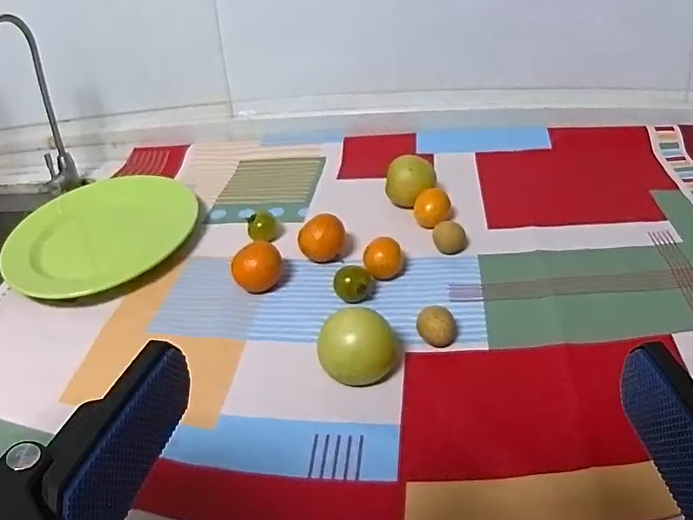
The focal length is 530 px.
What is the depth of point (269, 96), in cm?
64.2
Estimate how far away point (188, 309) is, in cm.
38.8
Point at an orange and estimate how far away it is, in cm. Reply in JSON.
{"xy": [258, 264], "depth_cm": 39.3}
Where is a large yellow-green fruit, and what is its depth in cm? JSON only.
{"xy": [409, 172], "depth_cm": 49.0}
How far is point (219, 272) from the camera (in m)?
0.429
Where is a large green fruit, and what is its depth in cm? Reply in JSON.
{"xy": [357, 345], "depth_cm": 30.5}
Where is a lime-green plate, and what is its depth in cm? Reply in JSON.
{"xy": [106, 233], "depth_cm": 48.1}
